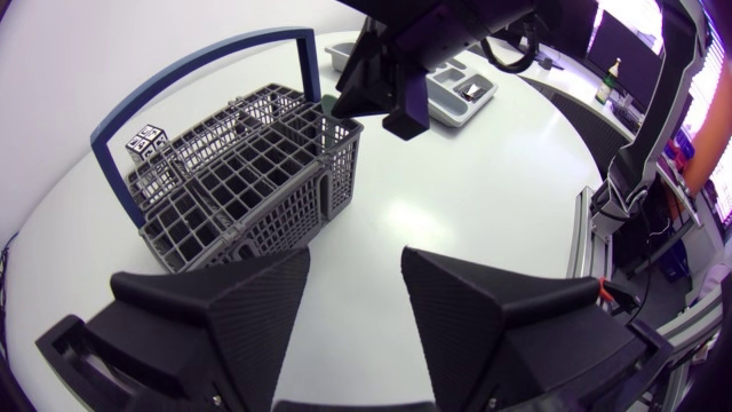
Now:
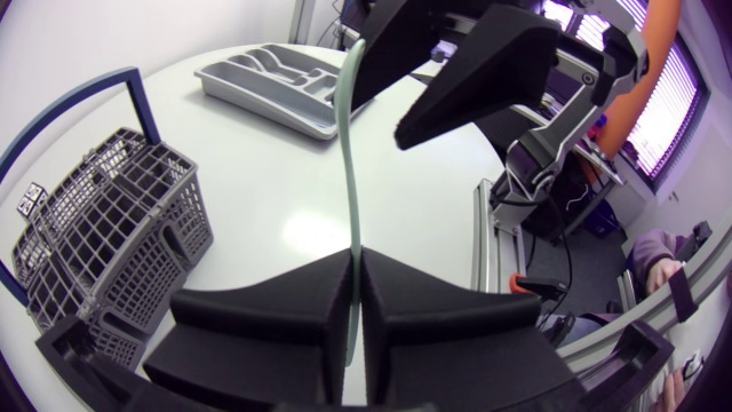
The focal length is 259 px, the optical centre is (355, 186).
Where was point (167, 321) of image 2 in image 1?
hidden
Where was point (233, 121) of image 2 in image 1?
hidden
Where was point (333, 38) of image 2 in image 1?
hidden
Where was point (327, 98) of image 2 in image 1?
[455, 89]
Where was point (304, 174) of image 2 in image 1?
[435, 155]
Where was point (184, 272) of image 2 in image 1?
[320, 225]
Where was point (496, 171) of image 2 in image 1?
[596, 183]
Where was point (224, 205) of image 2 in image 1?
[361, 171]
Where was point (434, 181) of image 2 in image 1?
[544, 181]
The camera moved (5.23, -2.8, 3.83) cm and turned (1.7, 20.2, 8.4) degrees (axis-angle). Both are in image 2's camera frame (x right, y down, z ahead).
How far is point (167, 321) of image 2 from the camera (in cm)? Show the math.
Same point in image 1: hidden, so can't triangulate
Depth ≈ 19.5 cm
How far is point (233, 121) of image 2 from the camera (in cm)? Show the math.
Same point in image 1: hidden, so can't triangulate
Depth ≈ 44.7 cm
